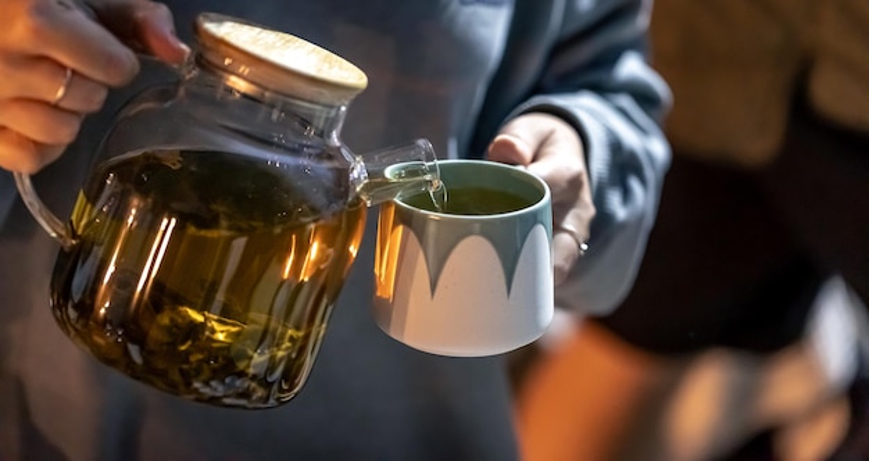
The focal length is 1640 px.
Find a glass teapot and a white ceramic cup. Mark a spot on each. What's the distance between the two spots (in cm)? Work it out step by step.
Glass teapot: at (224, 221), depth ≈ 78.9 cm
White ceramic cup: at (467, 267), depth ≈ 80.3 cm
Offset across the image ≈ 12.0 cm
Depth offset = 80.3 - 78.9 = 1.4 cm
Distance = sqrt(offset across the image^2 + depth offset^2) = sqrt(12.0^2 + 1.4^2) = 12.1 cm
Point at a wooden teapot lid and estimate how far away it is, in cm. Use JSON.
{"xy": [276, 61], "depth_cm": 74.6}
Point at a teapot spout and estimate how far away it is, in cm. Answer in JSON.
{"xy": [397, 172], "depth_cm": 81.4}
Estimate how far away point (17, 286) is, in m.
0.959
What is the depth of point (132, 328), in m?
0.794
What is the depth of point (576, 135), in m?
1.047
